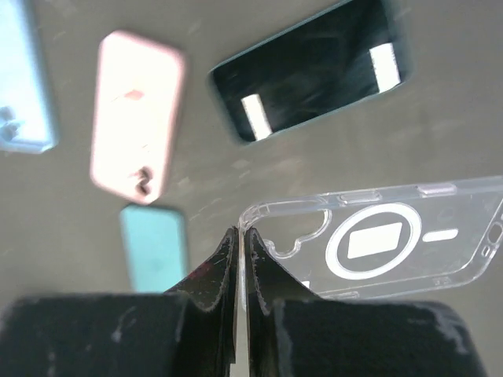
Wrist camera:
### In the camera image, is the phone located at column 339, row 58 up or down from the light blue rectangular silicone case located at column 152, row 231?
Up.

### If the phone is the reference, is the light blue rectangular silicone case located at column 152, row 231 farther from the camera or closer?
Farther.

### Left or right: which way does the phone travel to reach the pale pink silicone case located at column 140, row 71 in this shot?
Left.

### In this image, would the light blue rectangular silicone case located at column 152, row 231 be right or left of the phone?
Left.

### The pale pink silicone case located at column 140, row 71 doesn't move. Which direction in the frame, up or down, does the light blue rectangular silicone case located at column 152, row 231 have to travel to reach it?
Up.

